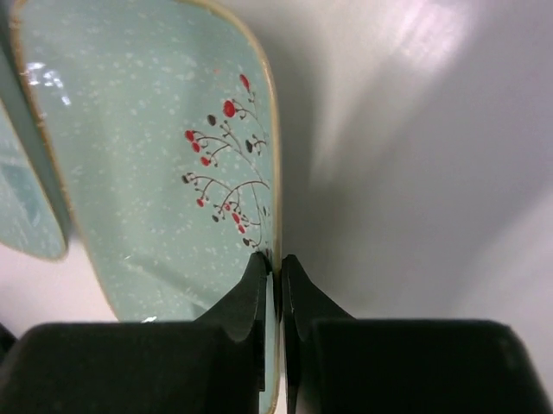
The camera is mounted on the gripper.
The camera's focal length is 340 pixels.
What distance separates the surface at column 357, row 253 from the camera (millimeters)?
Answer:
146
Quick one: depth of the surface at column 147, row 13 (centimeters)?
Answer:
13.2
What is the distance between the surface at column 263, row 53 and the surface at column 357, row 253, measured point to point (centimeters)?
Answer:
8.7
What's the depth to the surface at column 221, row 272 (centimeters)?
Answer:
17.7
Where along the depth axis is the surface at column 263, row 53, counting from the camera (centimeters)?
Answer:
11.8
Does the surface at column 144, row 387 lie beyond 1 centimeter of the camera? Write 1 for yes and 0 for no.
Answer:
1
